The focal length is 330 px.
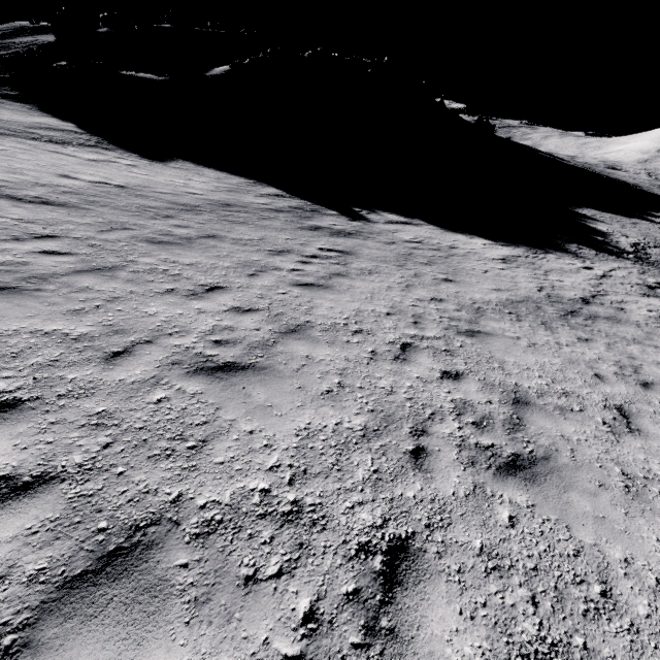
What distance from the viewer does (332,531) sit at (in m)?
2.98

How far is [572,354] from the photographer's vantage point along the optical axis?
816cm

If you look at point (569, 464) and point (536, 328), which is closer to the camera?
point (569, 464)

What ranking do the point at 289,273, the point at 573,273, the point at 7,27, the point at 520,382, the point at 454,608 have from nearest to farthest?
the point at 454,608
the point at 520,382
the point at 289,273
the point at 573,273
the point at 7,27

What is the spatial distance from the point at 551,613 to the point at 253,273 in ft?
25.1

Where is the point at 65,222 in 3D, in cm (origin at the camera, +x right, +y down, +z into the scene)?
(-680, -277, 848)

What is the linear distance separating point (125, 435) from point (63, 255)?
545 centimetres

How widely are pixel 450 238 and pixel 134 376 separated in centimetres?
1688

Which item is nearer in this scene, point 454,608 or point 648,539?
point 454,608

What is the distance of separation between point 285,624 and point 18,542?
79.7 inches

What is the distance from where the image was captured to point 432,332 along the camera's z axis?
24.6 ft

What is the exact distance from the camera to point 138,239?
8.56 meters

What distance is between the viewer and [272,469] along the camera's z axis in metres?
3.41

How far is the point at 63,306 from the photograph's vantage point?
5.16 metres

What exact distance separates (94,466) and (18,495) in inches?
20.3

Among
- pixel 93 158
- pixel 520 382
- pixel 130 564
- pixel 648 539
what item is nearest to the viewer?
pixel 130 564

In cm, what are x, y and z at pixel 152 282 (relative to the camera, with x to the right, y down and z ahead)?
(-355, -96, 659)

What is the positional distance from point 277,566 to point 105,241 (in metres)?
8.30

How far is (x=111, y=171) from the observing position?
1557cm

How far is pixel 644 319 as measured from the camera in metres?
11.9

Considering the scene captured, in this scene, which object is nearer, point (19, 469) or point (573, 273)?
point (19, 469)

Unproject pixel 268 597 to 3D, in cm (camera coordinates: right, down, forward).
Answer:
(-45, 198, 244)

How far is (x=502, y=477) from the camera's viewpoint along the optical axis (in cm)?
402
